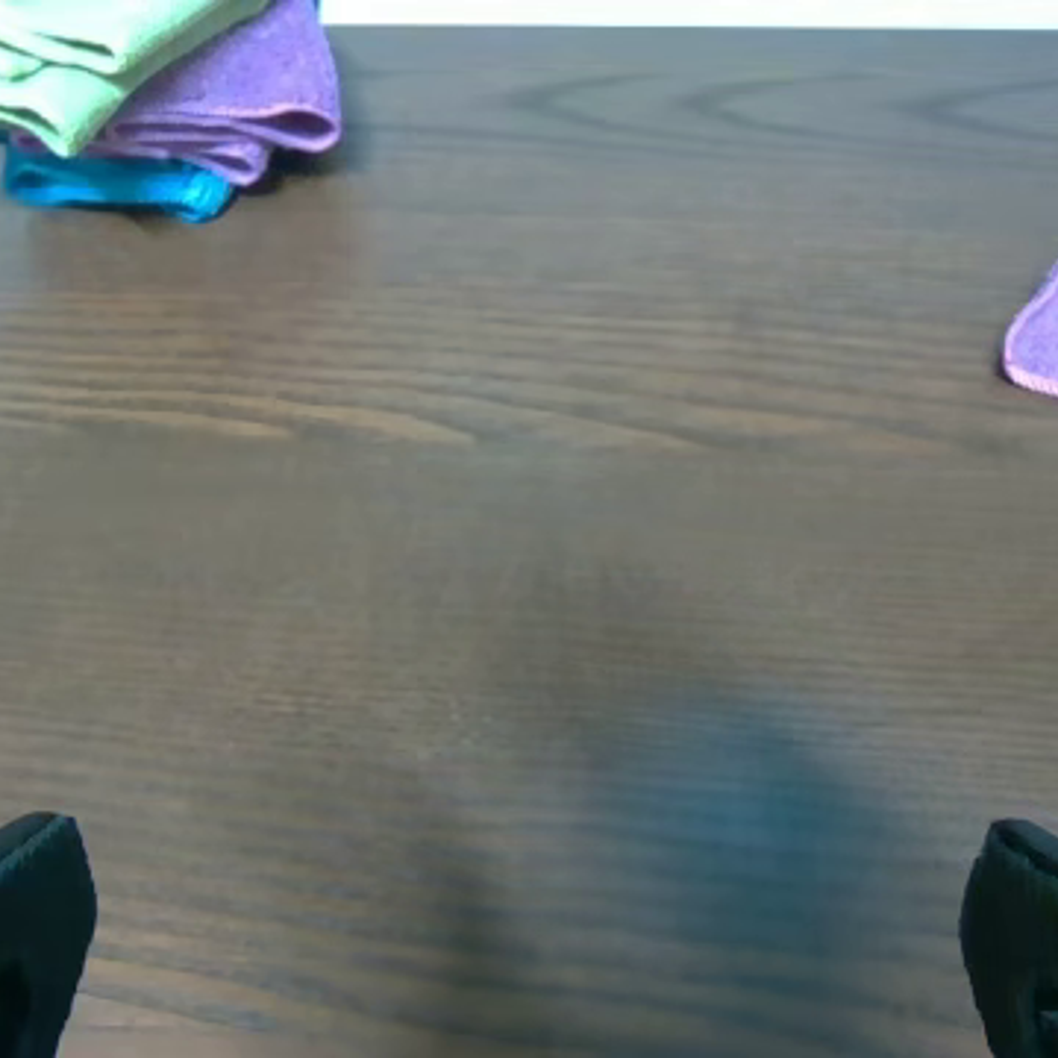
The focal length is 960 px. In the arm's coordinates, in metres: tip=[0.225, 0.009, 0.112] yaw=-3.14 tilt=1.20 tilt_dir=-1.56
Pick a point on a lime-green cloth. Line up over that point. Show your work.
Lime-green cloth: pixel (24, 63)
Where the gripper would land: below the picture
Error right in the picture ≈ -0.177 m
Error up in the picture ≈ 0.309 m
Picture right, in the arm's axes = (cos(yaw), sin(yaw)) = (cos(-3.14), sin(-3.14)) = (-1.000, -0.002)
Picture up, in the arm's axes = (-sin(yaw), cos(yaw)) = (0.002, -1.000)
Move = error right * picture right + error up * picture up = -0.177 * (-1.000, -0.002) + 0.309 * (0.002, -1.000) = (0.178, -0.309) m
New position = tip + move = (0.225, 0.009) + (0.178, -0.309) = (0.403, -0.300) m
Distance to move = sqrt(0.178^2 + (-0.309)^2) = 0.357 m
Lined up before the move (within 0.02 m)? 0.357 >= 0.02, so no
